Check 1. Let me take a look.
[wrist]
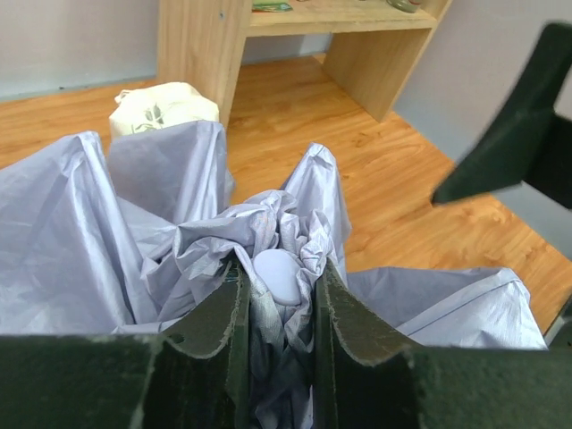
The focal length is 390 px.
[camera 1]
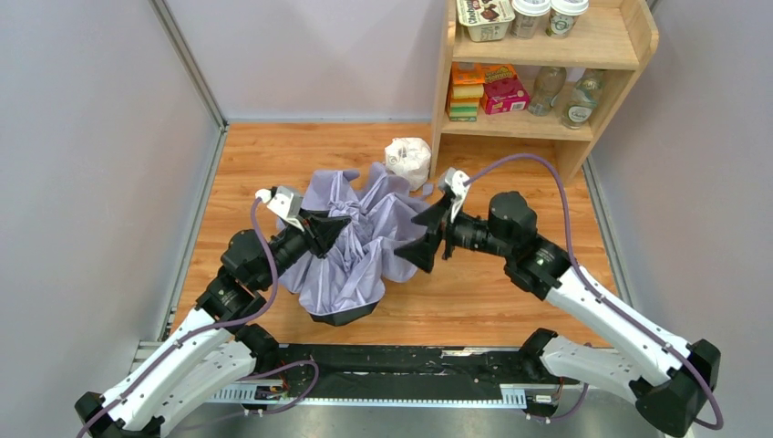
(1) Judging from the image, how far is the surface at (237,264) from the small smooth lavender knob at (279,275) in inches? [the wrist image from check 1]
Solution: 0.6in
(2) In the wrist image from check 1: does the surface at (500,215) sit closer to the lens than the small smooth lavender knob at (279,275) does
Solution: No
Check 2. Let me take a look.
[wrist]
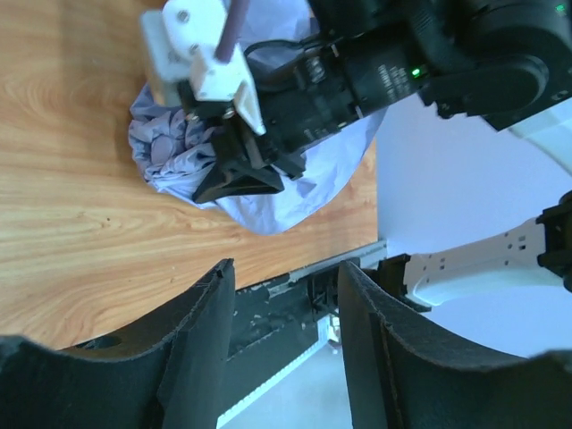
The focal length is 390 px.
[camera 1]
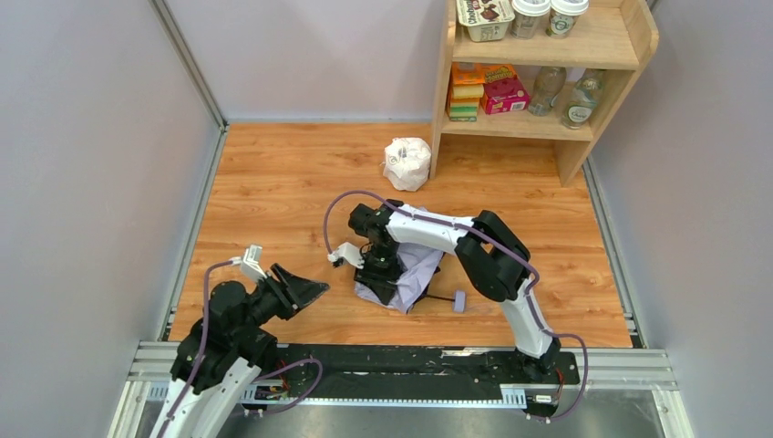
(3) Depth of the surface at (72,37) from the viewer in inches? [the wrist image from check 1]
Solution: 22.6in
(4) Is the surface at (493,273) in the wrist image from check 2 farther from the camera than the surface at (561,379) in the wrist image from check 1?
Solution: Yes
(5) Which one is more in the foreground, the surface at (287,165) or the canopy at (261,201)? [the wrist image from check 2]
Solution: The surface at (287,165)
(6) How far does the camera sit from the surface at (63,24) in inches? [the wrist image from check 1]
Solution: 21.7in
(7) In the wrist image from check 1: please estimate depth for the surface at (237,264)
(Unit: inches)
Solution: 5.0in
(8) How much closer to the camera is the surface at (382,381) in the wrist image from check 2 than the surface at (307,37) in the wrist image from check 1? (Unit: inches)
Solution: 31.1in
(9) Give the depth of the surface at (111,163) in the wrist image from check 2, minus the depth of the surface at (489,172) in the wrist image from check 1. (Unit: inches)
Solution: 2.0in
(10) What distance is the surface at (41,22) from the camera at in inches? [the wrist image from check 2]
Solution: 9.6in
